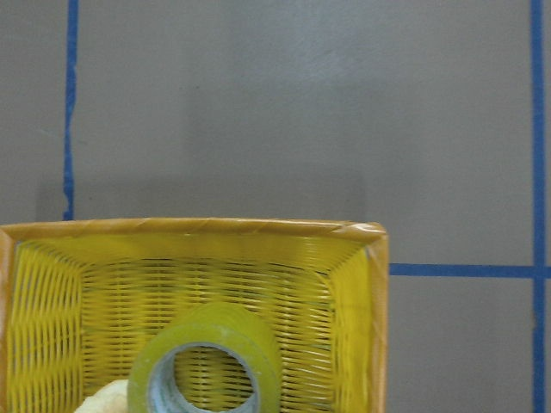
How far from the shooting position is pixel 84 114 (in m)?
0.360

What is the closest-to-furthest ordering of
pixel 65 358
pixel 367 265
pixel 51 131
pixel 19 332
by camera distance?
pixel 367 265
pixel 19 332
pixel 65 358
pixel 51 131

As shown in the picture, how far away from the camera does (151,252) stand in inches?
12.86

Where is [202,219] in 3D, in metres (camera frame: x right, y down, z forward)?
(-0.052, 0.010, 0.280)

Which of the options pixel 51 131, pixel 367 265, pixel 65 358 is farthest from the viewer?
pixel 51 131

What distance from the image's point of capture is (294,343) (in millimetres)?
333

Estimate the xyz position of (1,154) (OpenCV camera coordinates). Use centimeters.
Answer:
(-25.3, -4.7, 36.5)

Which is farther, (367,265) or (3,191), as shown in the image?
(3,191)

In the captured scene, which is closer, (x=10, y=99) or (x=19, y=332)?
(x=19, y=332)

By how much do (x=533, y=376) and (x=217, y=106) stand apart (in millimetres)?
351

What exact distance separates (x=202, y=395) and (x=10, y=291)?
17.1cm

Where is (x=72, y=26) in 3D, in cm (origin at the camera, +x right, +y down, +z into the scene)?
(-18.6, -16.4, 36.3)

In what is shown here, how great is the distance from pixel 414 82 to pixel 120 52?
0.859 ft

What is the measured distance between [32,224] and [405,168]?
0.295 m

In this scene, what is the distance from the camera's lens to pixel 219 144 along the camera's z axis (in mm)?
351

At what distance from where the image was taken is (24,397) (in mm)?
299

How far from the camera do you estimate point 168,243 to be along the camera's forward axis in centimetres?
30.7

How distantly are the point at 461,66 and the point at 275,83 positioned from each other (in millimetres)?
158

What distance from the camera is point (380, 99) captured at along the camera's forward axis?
341mm

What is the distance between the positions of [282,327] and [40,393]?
0.196 meters

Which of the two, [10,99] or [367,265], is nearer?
[367,265]

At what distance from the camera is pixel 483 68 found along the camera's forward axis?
1.101ft

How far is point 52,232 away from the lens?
0.953 feet
